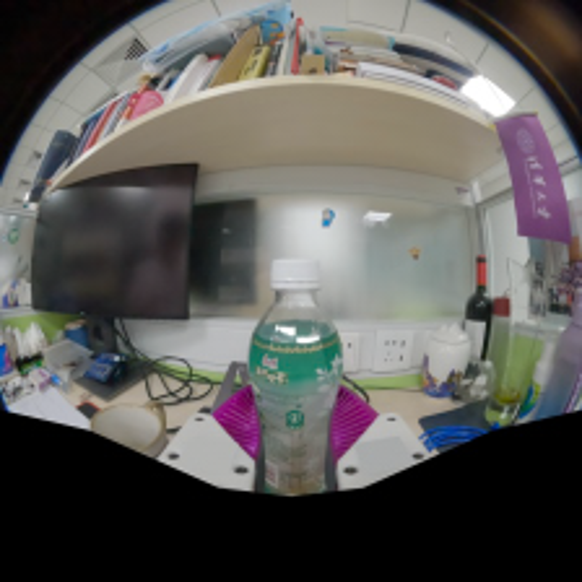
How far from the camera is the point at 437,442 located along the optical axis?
0.679 feet

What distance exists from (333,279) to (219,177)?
1.062 feet

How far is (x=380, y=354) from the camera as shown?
1.332ft

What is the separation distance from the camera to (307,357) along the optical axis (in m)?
0.101

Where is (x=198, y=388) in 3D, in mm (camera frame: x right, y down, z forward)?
(-191, 201, 407)

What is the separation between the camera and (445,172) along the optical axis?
360mm

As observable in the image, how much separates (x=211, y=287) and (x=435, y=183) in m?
0.550

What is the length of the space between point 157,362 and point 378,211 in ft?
1.950

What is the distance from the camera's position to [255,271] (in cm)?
45.3

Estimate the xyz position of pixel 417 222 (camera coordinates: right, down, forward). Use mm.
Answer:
(269, -146, 420)

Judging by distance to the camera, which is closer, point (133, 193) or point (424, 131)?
point (424, 131)

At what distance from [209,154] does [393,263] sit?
1.394 feet

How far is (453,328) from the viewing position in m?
0.325

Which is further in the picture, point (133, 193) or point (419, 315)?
point (419, 315)

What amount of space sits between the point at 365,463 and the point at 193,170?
48.8cm

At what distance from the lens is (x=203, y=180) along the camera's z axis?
1.414 feet

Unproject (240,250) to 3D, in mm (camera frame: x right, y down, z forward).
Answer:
(-105, -81, 453)

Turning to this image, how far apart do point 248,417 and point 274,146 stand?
0.405 metres

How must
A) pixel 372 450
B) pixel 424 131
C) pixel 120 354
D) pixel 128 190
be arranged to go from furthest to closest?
1. pixel 120 354
2. pixel 128 190
3. pixel 424 131
4. pixel 372 450

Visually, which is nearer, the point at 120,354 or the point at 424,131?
the point at 424,131

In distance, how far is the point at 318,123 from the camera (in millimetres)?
276

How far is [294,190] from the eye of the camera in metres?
0.428

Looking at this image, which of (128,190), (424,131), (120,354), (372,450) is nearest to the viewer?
(372,450)
